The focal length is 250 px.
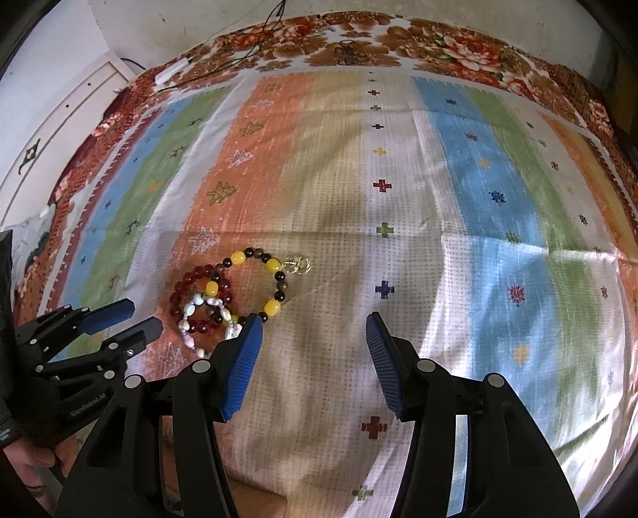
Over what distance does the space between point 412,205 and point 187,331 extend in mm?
255

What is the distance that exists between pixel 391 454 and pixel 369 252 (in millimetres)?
175

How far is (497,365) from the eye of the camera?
0.157 meters

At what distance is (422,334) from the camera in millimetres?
179

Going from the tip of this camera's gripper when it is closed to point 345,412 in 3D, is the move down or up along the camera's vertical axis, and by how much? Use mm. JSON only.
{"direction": "down", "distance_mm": 81}

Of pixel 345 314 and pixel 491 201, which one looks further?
pixel 491 201

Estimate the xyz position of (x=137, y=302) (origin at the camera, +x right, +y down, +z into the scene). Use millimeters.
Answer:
(-209, 48, 226)

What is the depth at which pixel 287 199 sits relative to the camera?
0.844 ft

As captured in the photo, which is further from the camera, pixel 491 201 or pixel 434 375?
pixel 491 201

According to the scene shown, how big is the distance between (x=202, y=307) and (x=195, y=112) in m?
0.425

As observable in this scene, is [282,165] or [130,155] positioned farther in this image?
[130,155]

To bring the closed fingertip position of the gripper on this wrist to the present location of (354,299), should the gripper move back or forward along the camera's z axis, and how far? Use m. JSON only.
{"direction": "forward", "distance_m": 0.073}

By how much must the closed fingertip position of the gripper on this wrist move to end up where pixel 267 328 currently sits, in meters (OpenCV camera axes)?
(-0.044, 0.022, 0.074)

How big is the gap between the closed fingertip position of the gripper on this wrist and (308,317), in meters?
0.074

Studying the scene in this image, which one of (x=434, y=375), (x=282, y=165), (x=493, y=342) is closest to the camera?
(x=434, y=375)

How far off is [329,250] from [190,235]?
16.4 centimetres

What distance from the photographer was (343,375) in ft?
0.581

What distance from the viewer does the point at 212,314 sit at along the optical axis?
0.203 metres

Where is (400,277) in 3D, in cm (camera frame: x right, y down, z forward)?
(7.2, 1.4, 20.4)

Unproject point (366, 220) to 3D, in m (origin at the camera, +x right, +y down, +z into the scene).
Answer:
(0.047, -0.040, 0.231)

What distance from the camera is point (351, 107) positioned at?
0.325 meters

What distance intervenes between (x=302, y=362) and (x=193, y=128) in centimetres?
44.0

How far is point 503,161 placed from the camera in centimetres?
24.8

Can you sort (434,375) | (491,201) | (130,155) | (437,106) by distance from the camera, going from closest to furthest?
(434,375) → (491,201) → (437,106) → (130,155)

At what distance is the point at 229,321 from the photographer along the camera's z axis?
0.194 metres

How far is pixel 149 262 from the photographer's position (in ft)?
0.817

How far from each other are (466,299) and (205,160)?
14.77 inches
